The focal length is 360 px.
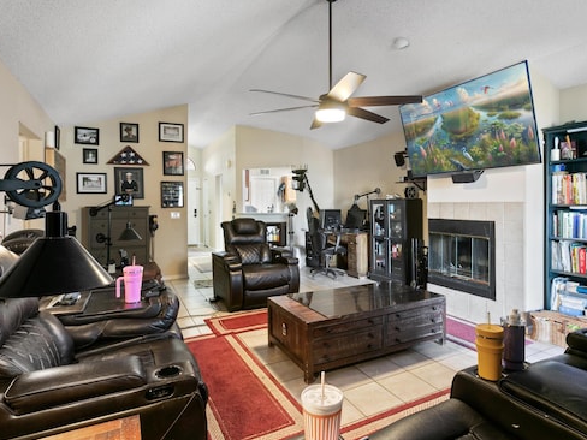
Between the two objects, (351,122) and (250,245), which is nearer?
(250,245)

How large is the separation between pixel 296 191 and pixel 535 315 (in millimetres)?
4904

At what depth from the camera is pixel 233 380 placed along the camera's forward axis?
2688 mm

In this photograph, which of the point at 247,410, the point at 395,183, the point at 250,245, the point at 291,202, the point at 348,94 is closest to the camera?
the point at 247,410

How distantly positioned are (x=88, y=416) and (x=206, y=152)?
30.8ft

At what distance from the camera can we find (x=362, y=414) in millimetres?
2210

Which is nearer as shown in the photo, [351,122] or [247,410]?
[247,410]

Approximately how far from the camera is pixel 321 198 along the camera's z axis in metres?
7.82

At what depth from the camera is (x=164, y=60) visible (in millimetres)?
3642

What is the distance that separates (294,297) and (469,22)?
2868 millimetres

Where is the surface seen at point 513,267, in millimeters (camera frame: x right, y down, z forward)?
(2272, 491, 3608)

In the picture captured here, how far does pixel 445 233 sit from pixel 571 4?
2.58 m

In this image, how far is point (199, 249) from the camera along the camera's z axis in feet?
34.2

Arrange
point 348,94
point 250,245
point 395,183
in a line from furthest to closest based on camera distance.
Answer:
point 395,183, point 250,245, point 348,94

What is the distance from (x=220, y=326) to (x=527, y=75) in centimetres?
379

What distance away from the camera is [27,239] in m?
2.96

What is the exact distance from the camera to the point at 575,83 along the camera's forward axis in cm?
350

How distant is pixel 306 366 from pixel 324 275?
396cm

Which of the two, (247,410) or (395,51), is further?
(395,51)

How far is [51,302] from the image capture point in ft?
8.64

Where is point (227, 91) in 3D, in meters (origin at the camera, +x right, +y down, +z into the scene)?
(-1.01, -2.00, 5.74)

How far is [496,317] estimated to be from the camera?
3770 millimetres

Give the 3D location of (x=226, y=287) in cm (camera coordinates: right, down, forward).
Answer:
(-78, 81, 441)
